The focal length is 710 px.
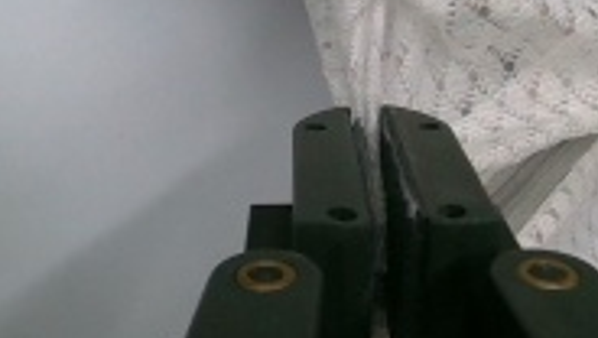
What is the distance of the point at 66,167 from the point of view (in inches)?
6.08

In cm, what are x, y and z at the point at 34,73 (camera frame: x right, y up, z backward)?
(-6.0, 2.2, -16.2)

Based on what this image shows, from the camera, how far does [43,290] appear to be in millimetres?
143

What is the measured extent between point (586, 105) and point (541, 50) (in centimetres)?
1.5

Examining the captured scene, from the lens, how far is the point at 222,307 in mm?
67

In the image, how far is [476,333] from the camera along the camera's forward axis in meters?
0.079

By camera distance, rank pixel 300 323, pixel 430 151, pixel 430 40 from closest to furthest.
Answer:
pixel 300 323 → pixel 430 151 → pixel 430 40

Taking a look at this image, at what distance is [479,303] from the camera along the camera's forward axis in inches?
3.03

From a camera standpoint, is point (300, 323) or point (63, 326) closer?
point (300, 323)

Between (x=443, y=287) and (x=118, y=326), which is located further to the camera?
(x=118, y=326)

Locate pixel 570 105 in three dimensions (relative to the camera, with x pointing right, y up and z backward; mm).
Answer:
(53, 12, -136)

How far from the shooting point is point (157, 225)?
154 mm

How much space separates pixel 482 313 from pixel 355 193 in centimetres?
2.1

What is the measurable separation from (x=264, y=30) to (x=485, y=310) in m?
0.120

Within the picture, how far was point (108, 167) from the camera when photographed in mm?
157

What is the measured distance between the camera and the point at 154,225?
0.154m

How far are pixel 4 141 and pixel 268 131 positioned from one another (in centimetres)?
5.8

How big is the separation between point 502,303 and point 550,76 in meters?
0.081

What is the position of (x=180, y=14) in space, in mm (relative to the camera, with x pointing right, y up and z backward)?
(-29, 38, -176)

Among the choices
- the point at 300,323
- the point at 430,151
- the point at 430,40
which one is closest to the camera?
the point at 300,323

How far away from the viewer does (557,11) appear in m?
0.132

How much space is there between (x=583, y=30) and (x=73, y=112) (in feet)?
0.360

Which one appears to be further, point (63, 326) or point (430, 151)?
point (63, 326)
